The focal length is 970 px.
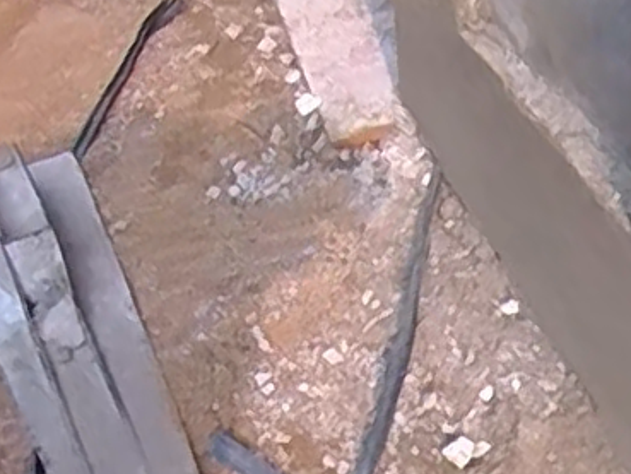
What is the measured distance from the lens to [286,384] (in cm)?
54.1

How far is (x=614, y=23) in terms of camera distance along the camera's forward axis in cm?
38.4

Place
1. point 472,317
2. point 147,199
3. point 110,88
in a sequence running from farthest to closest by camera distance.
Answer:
point 110,88, point 147,199, point 472,317

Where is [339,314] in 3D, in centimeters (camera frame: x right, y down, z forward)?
(1.4, 4.5, 56.6)

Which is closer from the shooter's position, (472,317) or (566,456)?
(566,456)

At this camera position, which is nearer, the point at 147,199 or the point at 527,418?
the point at 527,418

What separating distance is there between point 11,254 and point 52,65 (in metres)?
0.274

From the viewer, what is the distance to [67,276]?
1.819 ft

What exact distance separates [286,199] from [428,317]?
14.3 centimetres

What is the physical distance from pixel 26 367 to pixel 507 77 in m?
0.303

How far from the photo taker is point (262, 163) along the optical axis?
65.0 cm

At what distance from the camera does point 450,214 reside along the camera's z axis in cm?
58.2

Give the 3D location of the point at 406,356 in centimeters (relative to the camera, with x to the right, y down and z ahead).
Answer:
(4.9, 6.5, 53.0)

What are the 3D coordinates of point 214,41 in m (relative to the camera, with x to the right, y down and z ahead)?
(-0.081, -0.156, 0.766)

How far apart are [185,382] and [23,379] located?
9.0cm

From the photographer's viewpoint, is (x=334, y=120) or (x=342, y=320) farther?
(x=334, y=120)

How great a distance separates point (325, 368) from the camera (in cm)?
54.4

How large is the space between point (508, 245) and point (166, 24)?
38.9 cm

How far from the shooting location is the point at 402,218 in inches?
23.58

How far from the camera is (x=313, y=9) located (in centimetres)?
73.8

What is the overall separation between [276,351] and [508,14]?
8.92 inches

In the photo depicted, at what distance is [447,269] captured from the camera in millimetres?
562

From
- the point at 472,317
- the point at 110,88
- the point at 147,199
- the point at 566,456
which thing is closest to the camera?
the point at 566,456
